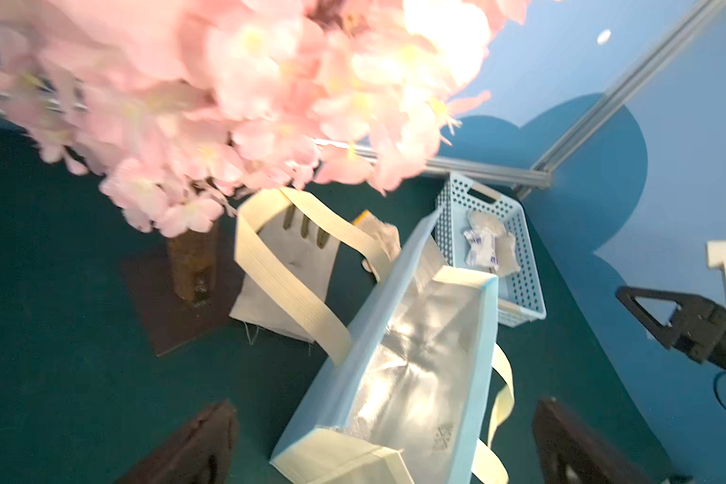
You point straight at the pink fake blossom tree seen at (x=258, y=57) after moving 4.4 centimetres left and 8.7 centimetres up.
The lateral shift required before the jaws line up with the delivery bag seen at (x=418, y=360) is 4.7 centimetres right.
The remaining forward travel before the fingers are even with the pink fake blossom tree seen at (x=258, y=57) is 5.9 centimetres.
